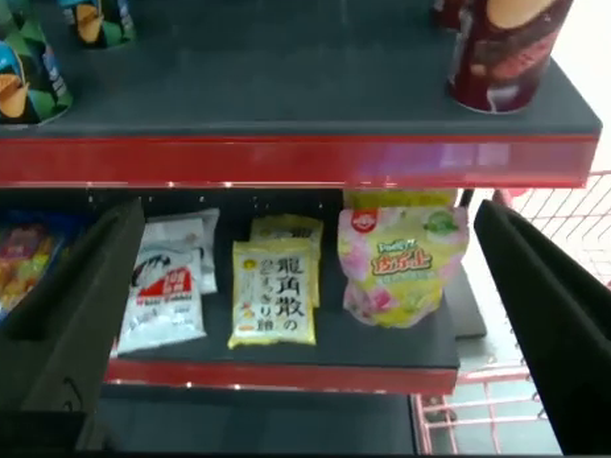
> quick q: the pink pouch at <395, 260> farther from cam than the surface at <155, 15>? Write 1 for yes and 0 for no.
1
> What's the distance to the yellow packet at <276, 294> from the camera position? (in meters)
It's roughly 0.69 m from the lens.
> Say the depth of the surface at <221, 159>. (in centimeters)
It's roughly 33 cm from the lens.
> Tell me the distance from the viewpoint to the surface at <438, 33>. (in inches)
17 in from the camera.
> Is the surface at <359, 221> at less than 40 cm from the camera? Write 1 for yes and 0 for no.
0
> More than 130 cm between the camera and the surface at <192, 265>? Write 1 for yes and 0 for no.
0
